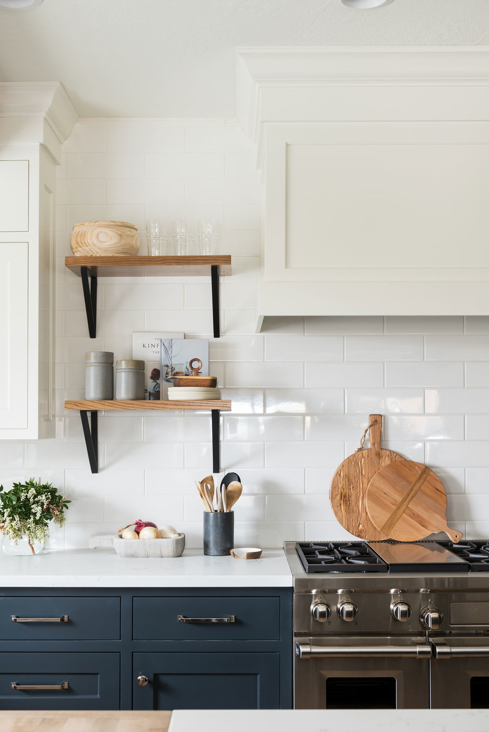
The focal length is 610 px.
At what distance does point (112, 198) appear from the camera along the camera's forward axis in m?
2.59

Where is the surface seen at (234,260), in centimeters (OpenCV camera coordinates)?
(-4, -44, 257)

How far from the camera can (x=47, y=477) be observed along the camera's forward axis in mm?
2520

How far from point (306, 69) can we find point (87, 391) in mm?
1411

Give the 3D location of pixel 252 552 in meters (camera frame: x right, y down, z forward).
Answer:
(0.03, 0.68, 2.23)

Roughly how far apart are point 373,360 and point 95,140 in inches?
59.0

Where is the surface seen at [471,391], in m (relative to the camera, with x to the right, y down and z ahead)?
(0.94, 0.11, 2.53)

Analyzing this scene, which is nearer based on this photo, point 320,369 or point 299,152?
point 299,152

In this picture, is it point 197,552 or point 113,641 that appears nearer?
point 113,641

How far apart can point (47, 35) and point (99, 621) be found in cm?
193

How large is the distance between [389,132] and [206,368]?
44.3 inches

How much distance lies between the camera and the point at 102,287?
101 inches

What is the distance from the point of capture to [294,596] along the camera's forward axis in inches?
77.4

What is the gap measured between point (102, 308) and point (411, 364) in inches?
51.4

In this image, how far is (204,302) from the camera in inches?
101

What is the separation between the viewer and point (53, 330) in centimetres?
254

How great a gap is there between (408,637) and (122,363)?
1.38 m

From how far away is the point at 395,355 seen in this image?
8.34 ft

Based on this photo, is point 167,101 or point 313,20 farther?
point 167,101

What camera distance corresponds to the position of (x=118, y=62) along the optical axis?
2.19 meters

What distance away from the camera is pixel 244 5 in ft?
6.11
